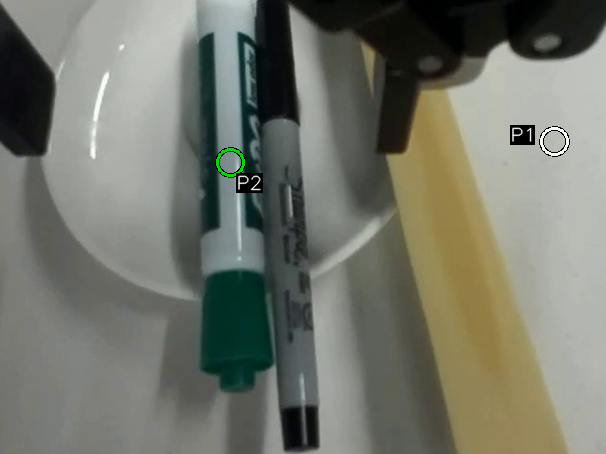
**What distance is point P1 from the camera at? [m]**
0.204

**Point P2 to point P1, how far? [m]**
0.097

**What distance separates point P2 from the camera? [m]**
0.196

